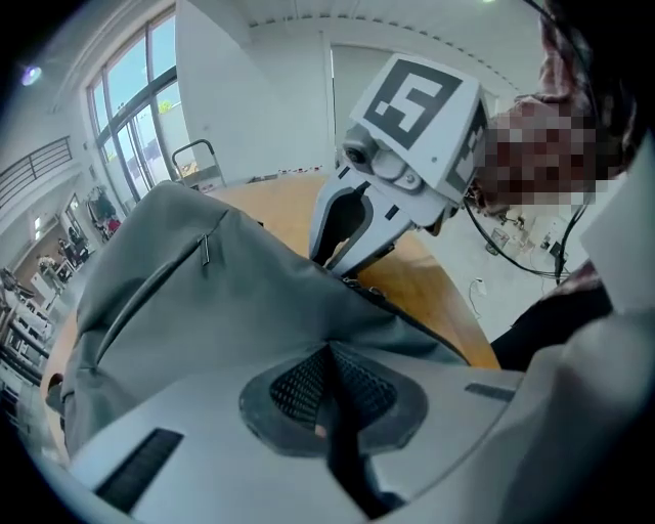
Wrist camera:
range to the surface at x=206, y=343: 10 cm
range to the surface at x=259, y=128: 181 cm
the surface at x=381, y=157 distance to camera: 10 cm
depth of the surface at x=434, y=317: 18 cm
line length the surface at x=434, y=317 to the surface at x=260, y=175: 297 cm
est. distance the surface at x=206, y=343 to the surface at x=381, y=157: 21 cm
